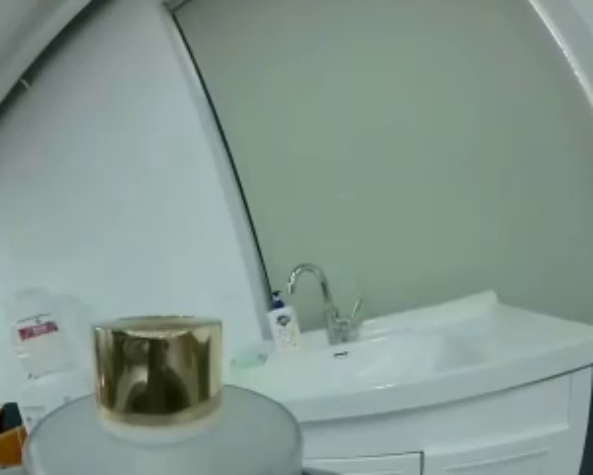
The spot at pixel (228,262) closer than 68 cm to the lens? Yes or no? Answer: No.
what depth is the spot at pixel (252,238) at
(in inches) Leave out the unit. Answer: 48.3
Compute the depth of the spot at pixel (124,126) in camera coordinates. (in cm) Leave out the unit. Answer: 123.9
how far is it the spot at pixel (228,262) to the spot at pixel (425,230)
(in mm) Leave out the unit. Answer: 717
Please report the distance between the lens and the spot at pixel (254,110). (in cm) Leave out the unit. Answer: 131.4
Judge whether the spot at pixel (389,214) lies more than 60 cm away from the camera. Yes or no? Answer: Yes.
